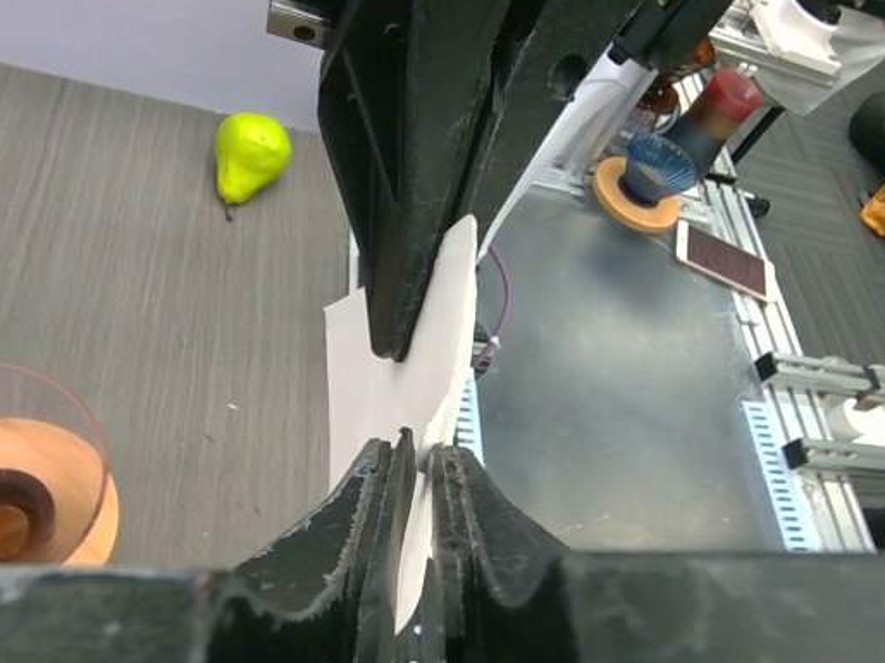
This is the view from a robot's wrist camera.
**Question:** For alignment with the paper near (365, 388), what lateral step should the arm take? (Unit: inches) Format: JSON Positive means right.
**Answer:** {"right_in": -0.6}

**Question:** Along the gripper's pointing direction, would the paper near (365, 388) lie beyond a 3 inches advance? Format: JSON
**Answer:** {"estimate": false}

